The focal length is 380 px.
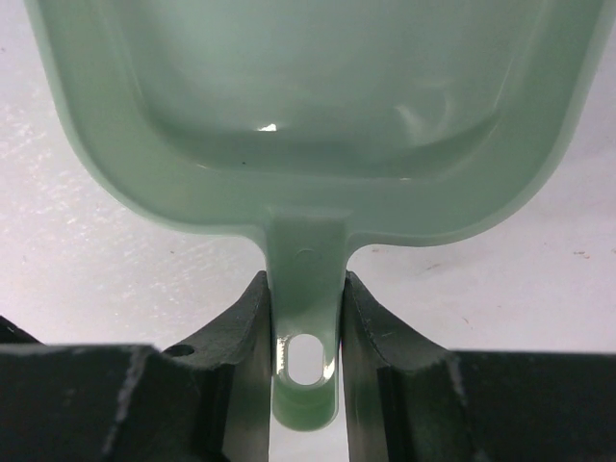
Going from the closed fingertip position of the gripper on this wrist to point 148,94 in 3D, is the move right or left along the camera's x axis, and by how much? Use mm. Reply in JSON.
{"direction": "left", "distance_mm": 52}

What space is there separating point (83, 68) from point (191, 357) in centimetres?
9.3

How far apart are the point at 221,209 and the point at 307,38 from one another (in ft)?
0.20

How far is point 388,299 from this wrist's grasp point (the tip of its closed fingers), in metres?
0.06

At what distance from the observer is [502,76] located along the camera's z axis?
0.12 meters

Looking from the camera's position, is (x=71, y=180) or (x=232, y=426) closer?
(x=232, y=426)

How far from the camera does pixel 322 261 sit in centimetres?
12.2

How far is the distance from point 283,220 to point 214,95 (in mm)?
46

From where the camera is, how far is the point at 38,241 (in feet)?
0.55

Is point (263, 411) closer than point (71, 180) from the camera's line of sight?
Yes

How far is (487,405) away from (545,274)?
0.17 metres

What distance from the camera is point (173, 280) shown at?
182 mm

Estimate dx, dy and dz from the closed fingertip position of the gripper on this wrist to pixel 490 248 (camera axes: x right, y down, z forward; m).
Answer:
(0.080, -0.010, 0.016)

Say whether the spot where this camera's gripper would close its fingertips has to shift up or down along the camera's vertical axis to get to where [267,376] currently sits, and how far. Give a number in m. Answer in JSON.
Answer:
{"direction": "down", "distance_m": 0.022}

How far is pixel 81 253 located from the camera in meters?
0.17

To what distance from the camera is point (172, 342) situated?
0.21 metres

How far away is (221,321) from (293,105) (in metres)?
0.07

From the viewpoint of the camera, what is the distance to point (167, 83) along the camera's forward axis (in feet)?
0.39

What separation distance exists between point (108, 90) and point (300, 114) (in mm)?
60

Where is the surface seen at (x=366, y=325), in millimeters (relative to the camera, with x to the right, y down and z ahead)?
(13, 21, 88)

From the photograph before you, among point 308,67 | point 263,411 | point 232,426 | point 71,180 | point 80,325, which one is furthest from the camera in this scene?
point 80,325

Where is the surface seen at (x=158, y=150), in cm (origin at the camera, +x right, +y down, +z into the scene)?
(-5.2, -2.8, 12.8)

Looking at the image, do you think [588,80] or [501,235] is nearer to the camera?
[588,80]

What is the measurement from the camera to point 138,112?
0.12m

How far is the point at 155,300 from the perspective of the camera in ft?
0.63

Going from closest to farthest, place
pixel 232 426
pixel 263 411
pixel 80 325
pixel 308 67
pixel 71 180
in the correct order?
1. pixel 232 426
2. pixel 263 411
3. pixel 308 67
4. pixel 71 180
5. pixel 80 325

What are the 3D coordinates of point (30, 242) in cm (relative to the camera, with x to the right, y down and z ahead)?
(-12.8, 0.4, 16.9)
